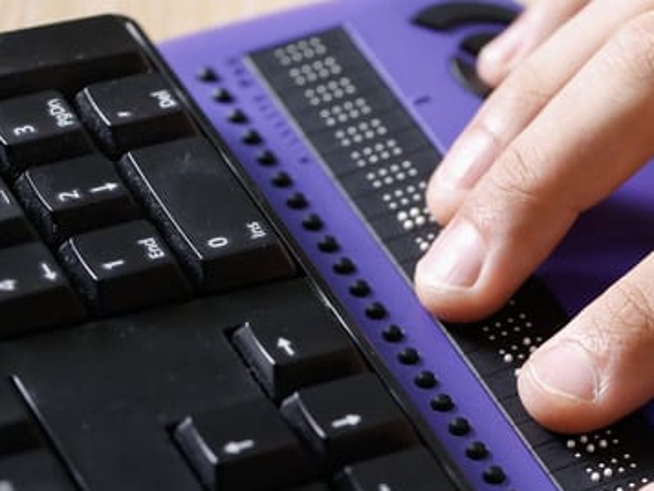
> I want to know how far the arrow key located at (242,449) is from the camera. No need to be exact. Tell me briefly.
The depth of the arrow key located at (242,449) is 42 cm.
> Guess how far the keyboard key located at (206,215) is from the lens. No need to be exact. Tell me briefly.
The keyboard key located at (206,215) lies at roughly 45 cm from the camera.
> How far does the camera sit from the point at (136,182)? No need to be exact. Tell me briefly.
Along the camera's viewing axis, the point at (136,182) is 46 cm out.
